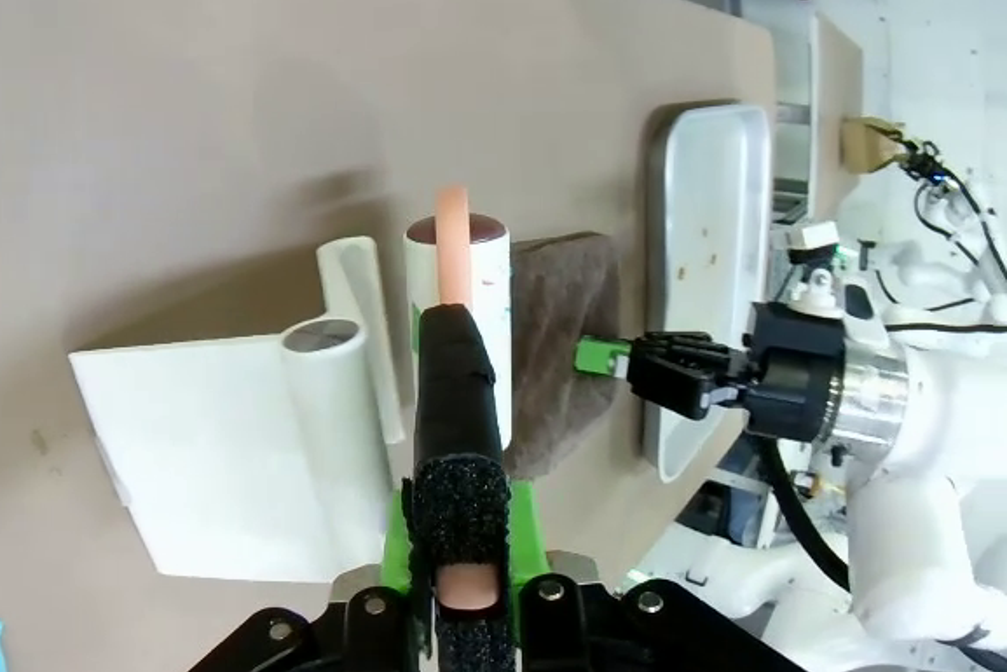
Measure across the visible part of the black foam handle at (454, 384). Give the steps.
Physical size ≈ 1.9 cm
Edges: (418, 385), (494, 383)
Size in pixels = √((494 - 418)² + (385 - 383)²) = 76 px
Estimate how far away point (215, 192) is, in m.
0.225
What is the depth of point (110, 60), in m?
0.178
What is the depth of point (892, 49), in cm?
271.4
